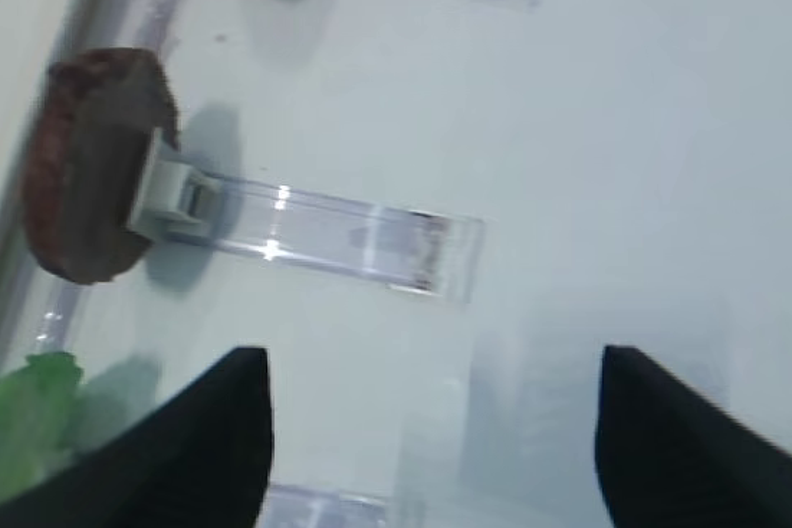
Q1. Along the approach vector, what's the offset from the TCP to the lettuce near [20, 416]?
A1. About 3.8 inches

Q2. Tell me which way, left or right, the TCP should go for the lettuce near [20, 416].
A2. Left

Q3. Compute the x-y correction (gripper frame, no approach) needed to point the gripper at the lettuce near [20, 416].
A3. 5.5 inches to the left, 2.9 inches down

